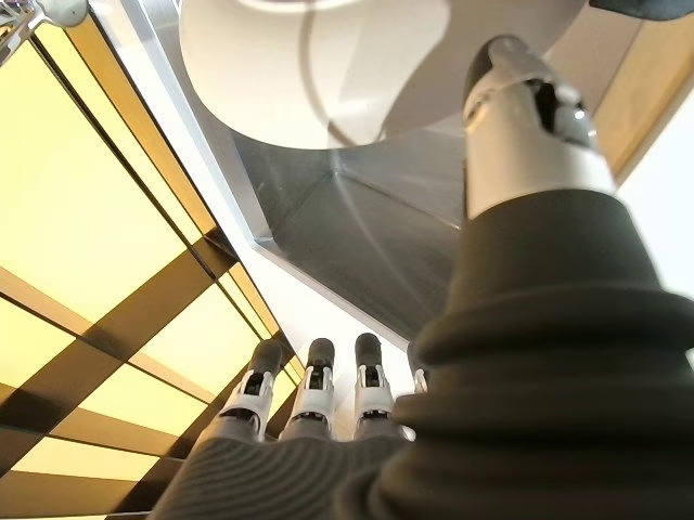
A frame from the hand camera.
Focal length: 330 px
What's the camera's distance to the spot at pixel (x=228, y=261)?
66.1 cm
